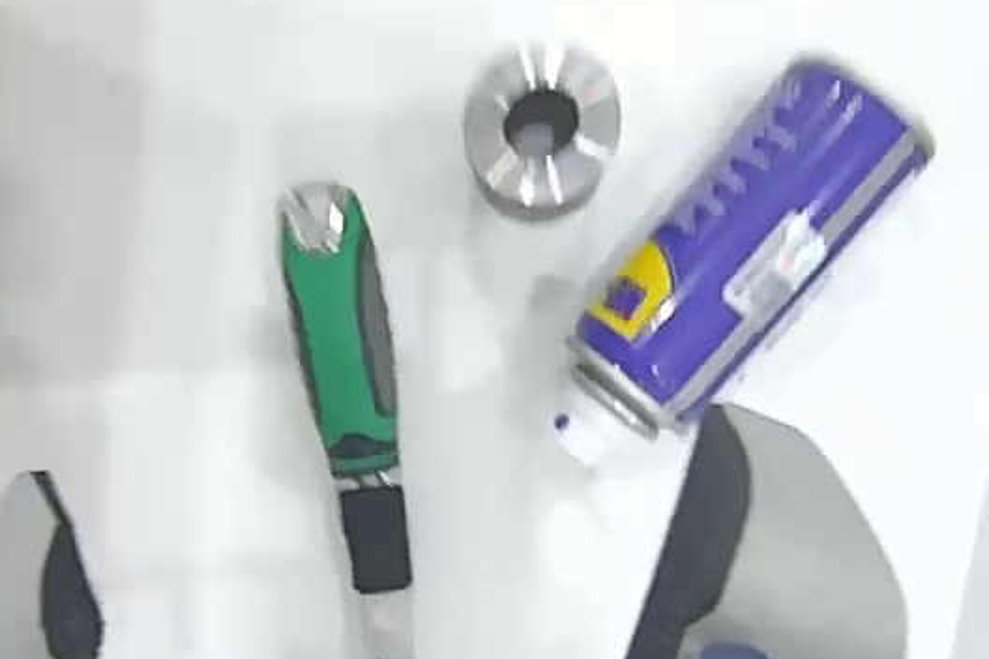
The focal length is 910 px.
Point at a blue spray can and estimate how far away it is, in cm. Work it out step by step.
Location: (697, 298)
Endpoints: (566, 446), (876, 93)
Apparent span = √((876 - 566)² + (446 - 93)²) = 470 px
True span ≈ 12.0 cm
Depth = focal length × true span / apparent span = 910 × 12.0 / 470 = 23.2 cm
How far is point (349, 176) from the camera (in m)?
0.281
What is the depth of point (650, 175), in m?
0.268
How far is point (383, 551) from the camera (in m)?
0.278
